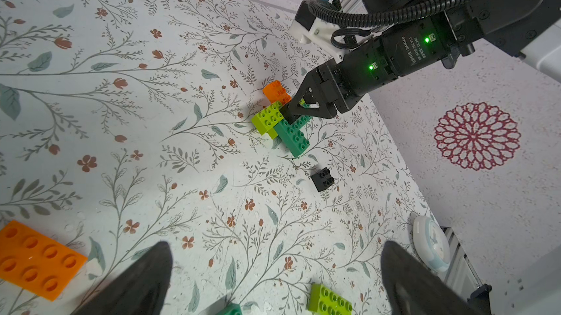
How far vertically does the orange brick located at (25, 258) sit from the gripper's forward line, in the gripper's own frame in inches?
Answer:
Down by 3.2 in
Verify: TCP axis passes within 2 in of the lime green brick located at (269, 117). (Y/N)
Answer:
N
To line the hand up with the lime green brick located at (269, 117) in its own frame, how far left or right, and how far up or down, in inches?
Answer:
Left by 0.7 in, then down by 2.5 in
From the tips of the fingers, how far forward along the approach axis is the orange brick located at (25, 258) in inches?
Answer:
2.0 in
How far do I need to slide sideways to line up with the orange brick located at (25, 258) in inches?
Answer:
Left by 8.1 in
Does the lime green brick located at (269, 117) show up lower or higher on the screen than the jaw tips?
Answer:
Higher
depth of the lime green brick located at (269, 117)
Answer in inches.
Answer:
14.6 in
